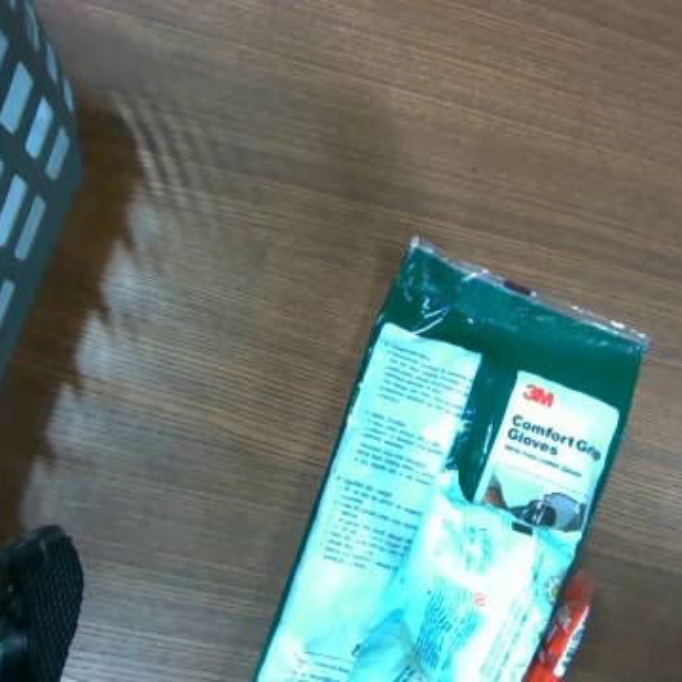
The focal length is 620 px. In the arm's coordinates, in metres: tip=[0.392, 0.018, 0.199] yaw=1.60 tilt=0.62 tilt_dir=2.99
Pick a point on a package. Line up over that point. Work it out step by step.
Package: at (489, 400)
Spot straight below the gripper: (346, 475)
Error right in the image ~ 0.068 m
Error up in the image ~ 0.036 m
Image right, in the arm's axes = (cos(yaw), sin(yaw)) = (cos(1.60), sin(1.60)) = (-0.029, 1.000)
Image up, in the arm's axes = (-sin(yaw), cos(yaw)) = (-1.000, -0.029)
Move = error right * image right + error up * image up = 0.068 * (-0.029, 1.000) + 0.036 * (-1.000, -0.029) = (-0.038, 0.067) m
New position = tip + move = (0.392, 0.018) + (-0.038, 0.067) = (0.354, 0.085) m
Length of the move = sqrt((-0.038)**2 + 0.067**2) = 0.077 m
Lined up to begin with (within 0.02 m)? 0.077 >= 0.02, so no
